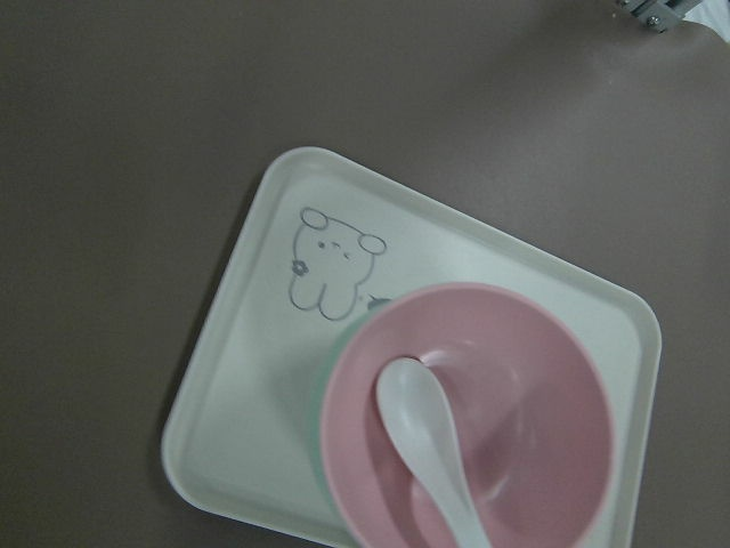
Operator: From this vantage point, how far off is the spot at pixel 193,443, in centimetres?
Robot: approx. 31.5 centimetres
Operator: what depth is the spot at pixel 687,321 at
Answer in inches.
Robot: approx. 15.9 inches
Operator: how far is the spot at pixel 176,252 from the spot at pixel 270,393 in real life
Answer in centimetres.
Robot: approx. 10.9 centimetres
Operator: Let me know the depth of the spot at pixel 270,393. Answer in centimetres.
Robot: approx. 33.0 centimetres
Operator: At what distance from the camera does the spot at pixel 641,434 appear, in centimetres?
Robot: approx. 37.2 centimetres
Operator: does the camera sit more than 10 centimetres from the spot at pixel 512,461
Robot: yes
